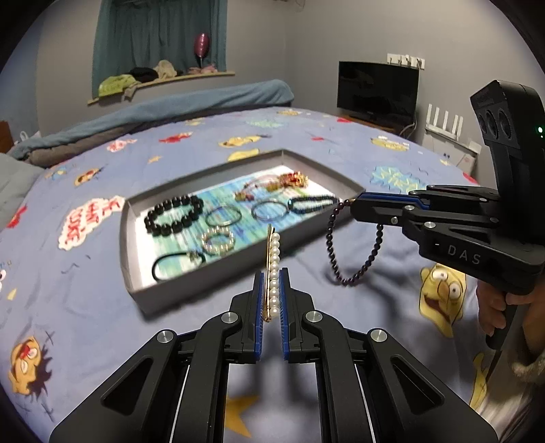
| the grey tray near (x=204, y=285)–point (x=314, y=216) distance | 5 inches. |
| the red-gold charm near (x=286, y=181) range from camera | 13 inches. |
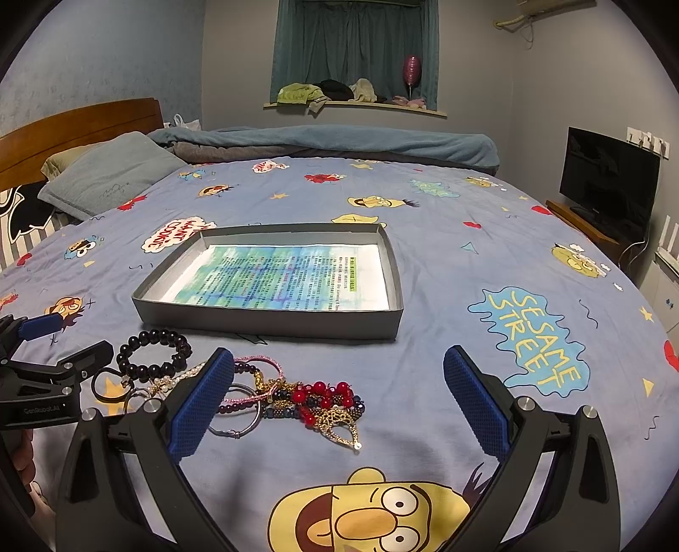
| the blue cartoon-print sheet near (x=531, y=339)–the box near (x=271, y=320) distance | 11 inches. |
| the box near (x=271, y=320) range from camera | 9 inches. |
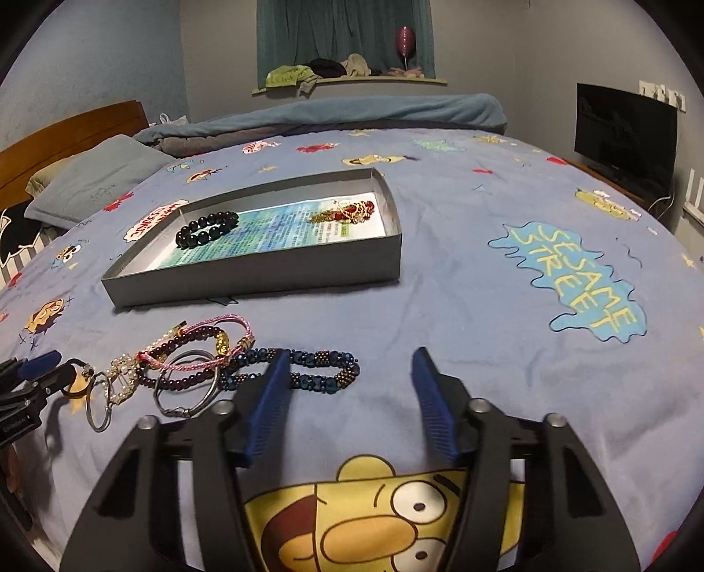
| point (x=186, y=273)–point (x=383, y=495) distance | 8 inches. |
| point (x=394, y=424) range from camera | 4 inches. |
